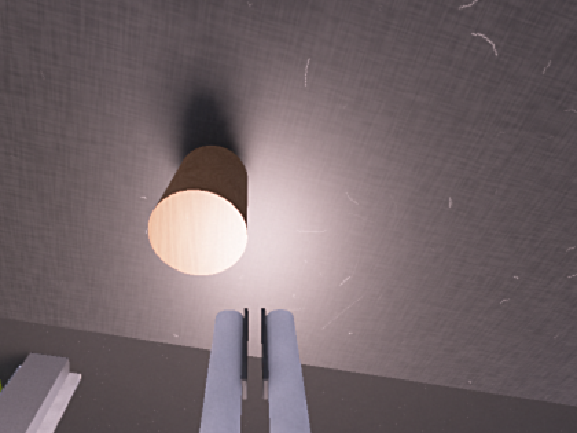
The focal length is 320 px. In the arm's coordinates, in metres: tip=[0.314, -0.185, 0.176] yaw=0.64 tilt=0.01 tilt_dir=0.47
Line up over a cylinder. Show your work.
Cylinder: at (202, 213)
Spot straight below the gripper: (252, 173)
Gap right in the image: about -0.027 m
Gap up in the image: about 0.009 m (as if seen from straight overhead; perspective puts the point's pixel below the landing spot)
Image right, in the arm's axes = (cos(yaw), sin(yaw)) = (cos(0.64), sin(0.64)) = (0.802, 0.597)
Image up, in the arm's axes = (-sin(yaw), cos(yaw)) = (-0.597, 0.802)
Move = gap right * image right + gap up * image up = -0.027 * (0.802, 0.597) + 0.009 * (-0.597, 0.802) = (-0.027, -0.009) m
Target = tip + move = (0.314, -0.185) + (-0.027, -0.009) = (0.287, -0.194) m
Length of the move = sqrt((-0.027)^2 + (-0.009)^2) = 0.028 m
Lined up already (within 0.02 m)? 0.028 >= 0.02, so no
